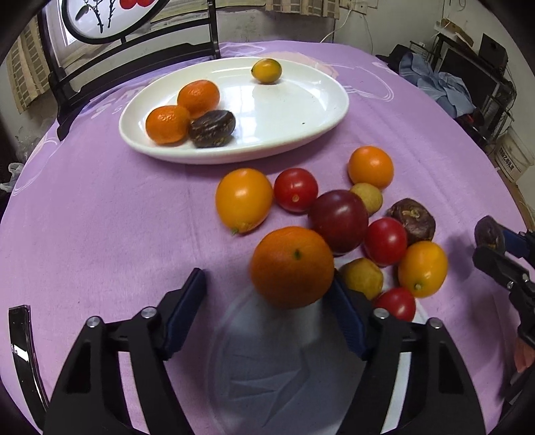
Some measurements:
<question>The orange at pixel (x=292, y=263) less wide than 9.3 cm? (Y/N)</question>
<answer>Y</answer>
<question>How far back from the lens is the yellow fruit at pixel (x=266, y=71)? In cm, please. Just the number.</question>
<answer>22.3</answer>
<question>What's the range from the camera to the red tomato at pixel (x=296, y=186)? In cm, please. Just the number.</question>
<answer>12.5</answer>
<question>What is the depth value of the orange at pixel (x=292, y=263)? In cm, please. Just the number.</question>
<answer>9.1</answer>
